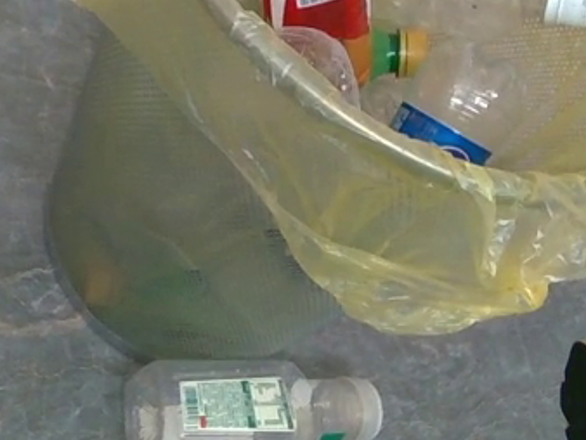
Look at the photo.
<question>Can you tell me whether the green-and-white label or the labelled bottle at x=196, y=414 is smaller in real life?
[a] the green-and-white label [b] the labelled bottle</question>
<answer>[a]</answer>
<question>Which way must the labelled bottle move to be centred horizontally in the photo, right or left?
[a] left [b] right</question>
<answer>[b]</answer>
